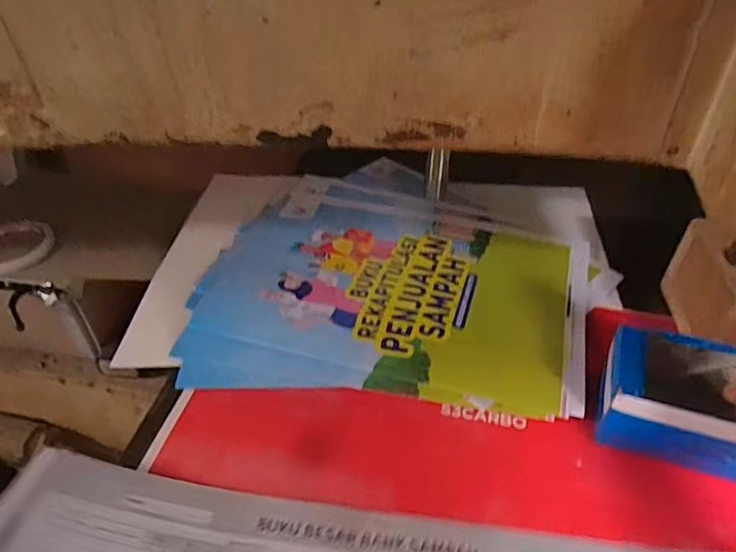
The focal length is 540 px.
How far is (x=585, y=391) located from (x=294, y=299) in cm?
25.0

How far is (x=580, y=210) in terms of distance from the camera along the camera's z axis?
1.982ft

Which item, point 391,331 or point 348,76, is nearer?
point 348,76

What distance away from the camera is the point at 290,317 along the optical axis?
467mm

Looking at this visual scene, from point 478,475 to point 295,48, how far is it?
311 mm

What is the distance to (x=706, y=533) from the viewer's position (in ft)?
1.139

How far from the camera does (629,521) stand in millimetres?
354

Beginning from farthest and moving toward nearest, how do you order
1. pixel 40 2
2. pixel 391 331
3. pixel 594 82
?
1. pixel 391 331
2. pixel 40 2
3. pixel 594 82

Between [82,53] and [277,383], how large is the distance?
276 millimetres

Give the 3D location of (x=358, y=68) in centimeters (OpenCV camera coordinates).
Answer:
(-0.6, -13.1, 34.4)

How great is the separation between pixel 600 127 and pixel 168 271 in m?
0.415

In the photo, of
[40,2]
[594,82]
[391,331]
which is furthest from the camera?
[391,331]

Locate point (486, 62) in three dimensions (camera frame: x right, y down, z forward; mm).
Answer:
(71, -128, 324)

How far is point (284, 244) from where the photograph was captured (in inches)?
21.79

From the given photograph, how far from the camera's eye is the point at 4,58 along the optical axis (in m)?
0.389

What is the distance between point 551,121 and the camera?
1.120 ft

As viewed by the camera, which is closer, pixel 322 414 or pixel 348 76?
pixel 348 76

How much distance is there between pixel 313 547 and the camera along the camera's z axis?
1.133 ft

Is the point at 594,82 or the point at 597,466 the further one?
the point at 597,466

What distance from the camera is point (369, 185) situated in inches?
25.51

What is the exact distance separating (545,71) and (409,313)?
22.7cm

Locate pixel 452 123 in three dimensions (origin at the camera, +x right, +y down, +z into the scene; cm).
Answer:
(5.5, -10.0, 35.5)

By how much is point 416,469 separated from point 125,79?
0.343 meters
